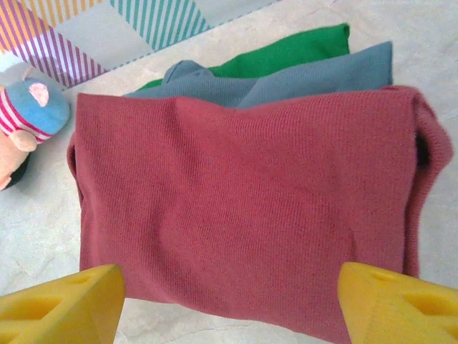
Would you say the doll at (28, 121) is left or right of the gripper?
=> Left.
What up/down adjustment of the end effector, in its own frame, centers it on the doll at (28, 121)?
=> Down 2.6 cm.
